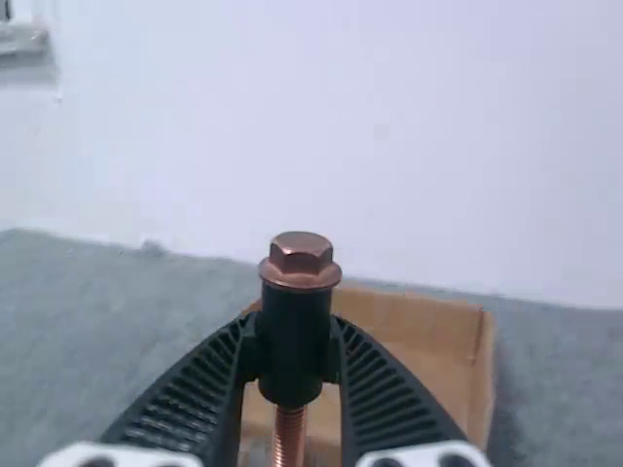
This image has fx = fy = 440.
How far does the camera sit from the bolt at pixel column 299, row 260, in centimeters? Around 10.7 centimeters
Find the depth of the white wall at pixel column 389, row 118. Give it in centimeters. Around 41.4 centimeters
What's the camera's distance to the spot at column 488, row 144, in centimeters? Around 39.0 centimeters
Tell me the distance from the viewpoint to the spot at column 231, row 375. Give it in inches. Around 3.8 inches
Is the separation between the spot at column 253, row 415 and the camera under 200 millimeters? No
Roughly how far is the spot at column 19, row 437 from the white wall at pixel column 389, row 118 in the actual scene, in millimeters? Around 365 millimeters
